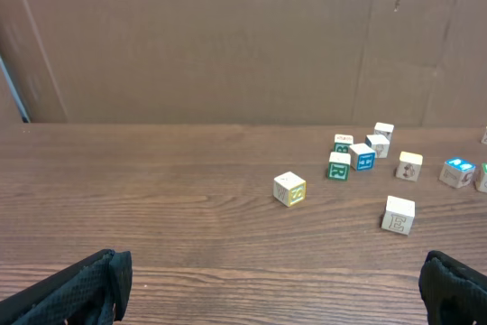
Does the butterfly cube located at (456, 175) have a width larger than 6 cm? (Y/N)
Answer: N
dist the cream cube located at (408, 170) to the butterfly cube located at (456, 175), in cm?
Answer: Approx. 6.3 cm
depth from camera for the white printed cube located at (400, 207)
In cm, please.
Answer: Approx. 33.7 cm
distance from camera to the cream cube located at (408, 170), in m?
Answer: Approx. 0.432 m
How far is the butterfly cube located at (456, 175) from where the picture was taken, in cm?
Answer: Approx. 41.3 cm
